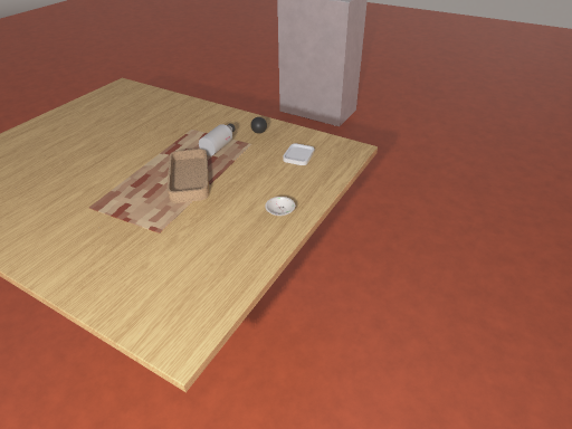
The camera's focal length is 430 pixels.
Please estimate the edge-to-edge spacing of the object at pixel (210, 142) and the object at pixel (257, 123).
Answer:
Approx. 56 mm.
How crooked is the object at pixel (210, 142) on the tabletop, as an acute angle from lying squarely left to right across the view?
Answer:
Approx. 62°.
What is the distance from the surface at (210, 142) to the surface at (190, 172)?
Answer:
Approx. 119 mm.
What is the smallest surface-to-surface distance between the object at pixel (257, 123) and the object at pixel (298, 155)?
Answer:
Approx. 124 mm.
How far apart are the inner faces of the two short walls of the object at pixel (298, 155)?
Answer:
Approx. 88 mm.
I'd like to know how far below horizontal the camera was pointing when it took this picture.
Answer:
Approx. 40°.
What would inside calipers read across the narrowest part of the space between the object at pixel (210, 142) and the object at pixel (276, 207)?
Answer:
Approx. 300 mm.
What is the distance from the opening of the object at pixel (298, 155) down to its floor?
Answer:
Approx. 9 mm.
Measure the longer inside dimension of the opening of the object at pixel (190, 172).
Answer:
Approx. 209 mm.
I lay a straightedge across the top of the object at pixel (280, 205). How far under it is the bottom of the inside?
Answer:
Approx. 17 mm.
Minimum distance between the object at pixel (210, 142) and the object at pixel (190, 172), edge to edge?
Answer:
Approx. 20 mm.
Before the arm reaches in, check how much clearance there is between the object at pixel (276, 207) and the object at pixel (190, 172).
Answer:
Approx. 174 mm.
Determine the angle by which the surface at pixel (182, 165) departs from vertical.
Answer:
Approx. 89°.
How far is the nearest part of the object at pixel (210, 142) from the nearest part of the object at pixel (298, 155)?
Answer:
Approx. 190 mm.
